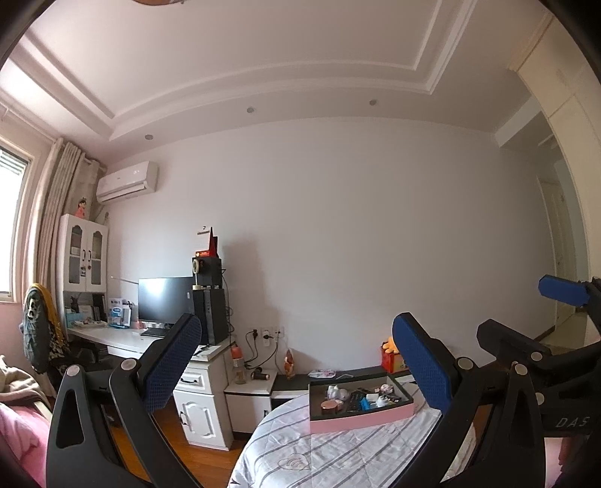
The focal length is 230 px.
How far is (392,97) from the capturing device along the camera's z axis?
5.207 ft

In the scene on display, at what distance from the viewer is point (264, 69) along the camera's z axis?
1369 mm

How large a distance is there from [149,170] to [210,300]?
1.436 metres

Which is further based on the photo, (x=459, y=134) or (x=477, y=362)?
(x=459, y=134)

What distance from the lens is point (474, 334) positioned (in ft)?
4.860

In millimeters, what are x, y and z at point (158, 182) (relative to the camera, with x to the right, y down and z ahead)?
(-1332, -630, 1927)

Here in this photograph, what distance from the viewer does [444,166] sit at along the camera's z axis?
5.815 ft

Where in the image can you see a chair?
[41,334]

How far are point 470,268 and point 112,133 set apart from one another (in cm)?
372.4

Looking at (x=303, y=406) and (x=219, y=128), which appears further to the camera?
(x=219, y=128)

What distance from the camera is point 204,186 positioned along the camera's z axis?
1.871 meters

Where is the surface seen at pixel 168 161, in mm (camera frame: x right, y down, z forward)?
(-1264, -851, 1962)

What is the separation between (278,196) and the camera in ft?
5.917

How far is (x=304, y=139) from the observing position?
189.0 cm

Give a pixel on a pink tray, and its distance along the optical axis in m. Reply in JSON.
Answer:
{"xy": [361, 413], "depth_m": 0.447}

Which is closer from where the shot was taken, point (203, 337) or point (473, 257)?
point (203, 337)

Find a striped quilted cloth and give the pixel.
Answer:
[338, 451]

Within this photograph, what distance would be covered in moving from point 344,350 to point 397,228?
102.0cm

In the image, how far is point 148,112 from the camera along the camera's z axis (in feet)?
5.178

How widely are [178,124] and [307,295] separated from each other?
190.5cm
